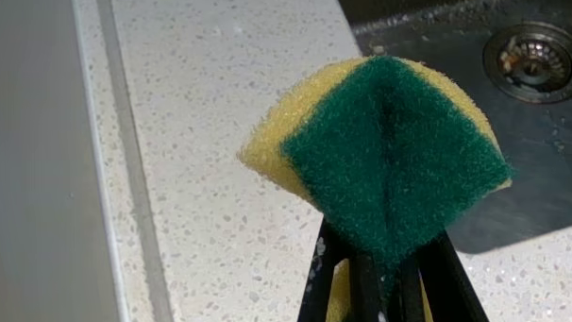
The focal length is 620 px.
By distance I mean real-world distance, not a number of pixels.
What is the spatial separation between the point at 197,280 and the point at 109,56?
14.9 centimetres

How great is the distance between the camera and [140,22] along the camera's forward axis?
448 millimetres

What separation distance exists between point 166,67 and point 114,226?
0.148 meters

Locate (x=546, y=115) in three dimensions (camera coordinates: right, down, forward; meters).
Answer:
(0.286, -0.049, 0.669)

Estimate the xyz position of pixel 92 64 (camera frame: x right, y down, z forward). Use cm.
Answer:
(-11.0, -5.3, 36.6)

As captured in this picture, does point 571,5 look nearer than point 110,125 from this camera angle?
No

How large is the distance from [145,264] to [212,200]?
0.243 ft

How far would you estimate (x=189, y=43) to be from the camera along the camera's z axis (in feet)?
1.437

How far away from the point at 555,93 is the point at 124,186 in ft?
1.755

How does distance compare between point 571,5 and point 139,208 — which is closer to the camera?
point 139,208

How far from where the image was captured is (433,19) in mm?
746

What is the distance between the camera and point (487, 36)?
0.737 meters

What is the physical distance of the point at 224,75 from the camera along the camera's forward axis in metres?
0.422

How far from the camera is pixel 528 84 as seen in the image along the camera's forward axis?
0.695m

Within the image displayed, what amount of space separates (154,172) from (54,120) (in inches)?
4.14

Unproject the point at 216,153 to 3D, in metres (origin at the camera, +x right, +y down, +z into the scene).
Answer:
(-0.043, -0.004, 0.387)

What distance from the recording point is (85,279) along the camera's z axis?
0.253 m

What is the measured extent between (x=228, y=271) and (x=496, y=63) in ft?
1.626

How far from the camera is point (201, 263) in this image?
0.345m

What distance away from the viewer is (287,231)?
356 mm

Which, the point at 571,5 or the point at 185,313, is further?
the point at 571,5
